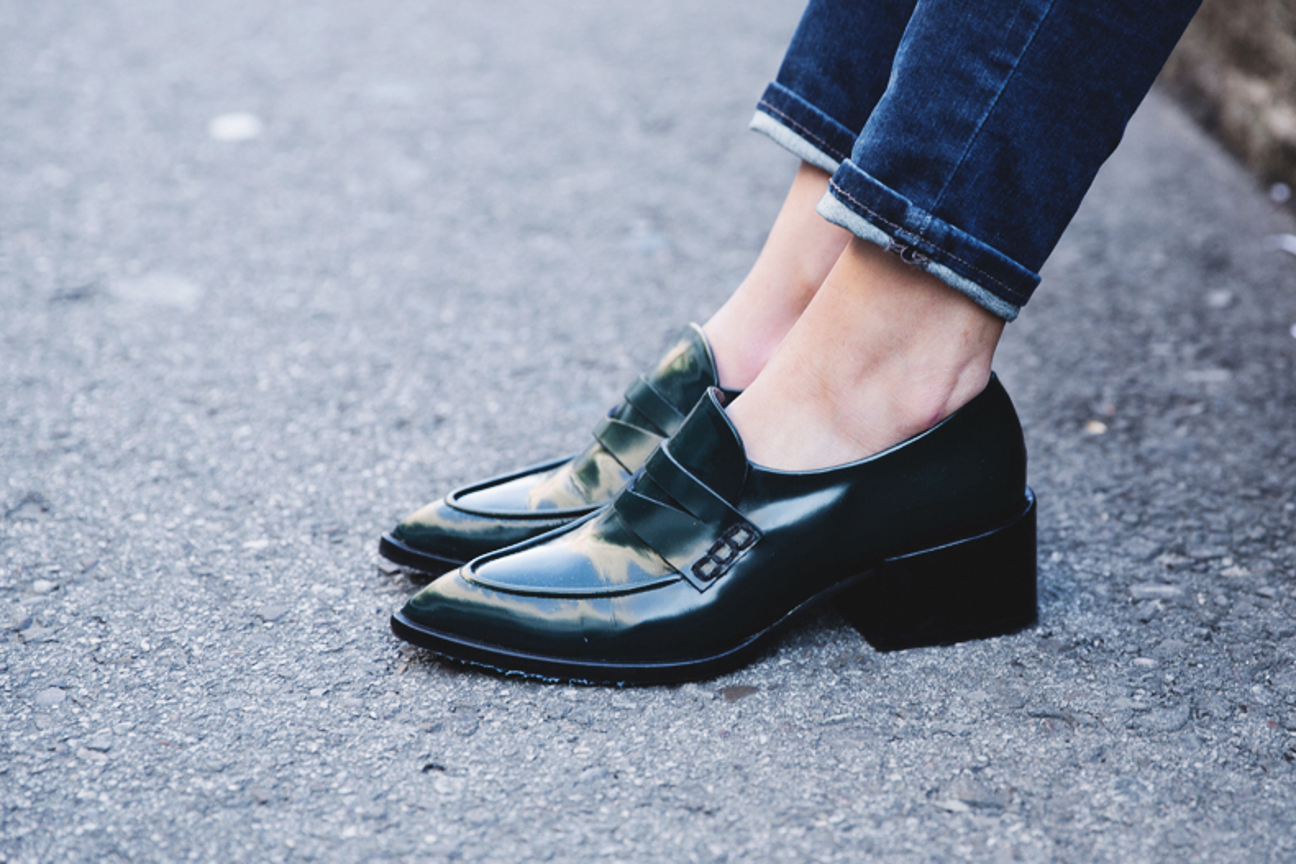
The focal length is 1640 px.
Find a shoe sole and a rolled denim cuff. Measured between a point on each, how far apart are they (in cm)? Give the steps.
Shoe sole: pixel (865, 602), depth ≈ 71.3 cm
Rolled denim cuff: pixel (927, 241), depth ≈ 64.2 cm
Gap across the image ≈ 14.9 cm
Depth gap = 71.3 - 64.2 = 7.1 cm
Distance = √(gap across the image² + depth gap²) = √(14.9² + 7.1²) = 16.5 cm
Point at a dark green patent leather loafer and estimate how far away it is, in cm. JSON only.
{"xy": [757, 559], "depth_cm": 67.8}
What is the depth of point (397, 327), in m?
1.041
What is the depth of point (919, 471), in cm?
68.3
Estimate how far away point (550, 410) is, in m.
0.938
